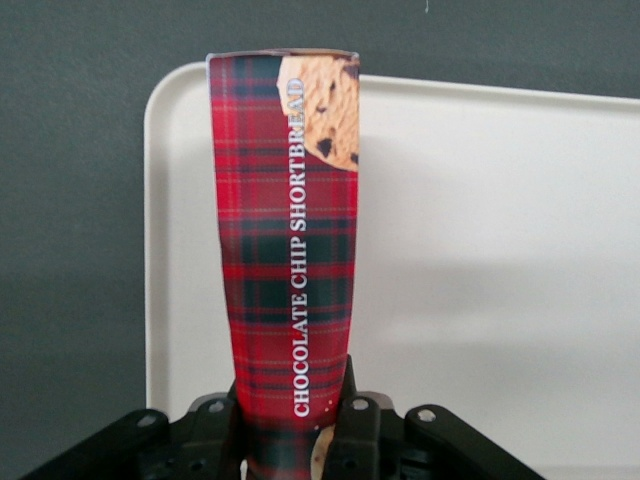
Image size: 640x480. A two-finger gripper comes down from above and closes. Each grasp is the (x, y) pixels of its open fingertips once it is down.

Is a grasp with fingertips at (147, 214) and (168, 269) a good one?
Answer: No

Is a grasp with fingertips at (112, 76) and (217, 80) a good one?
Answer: No

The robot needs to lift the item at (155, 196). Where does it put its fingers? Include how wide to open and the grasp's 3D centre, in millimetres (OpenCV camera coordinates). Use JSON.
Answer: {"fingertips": [[130, 238], [184, 246]], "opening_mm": 31, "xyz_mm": [-99, -2, 231]}

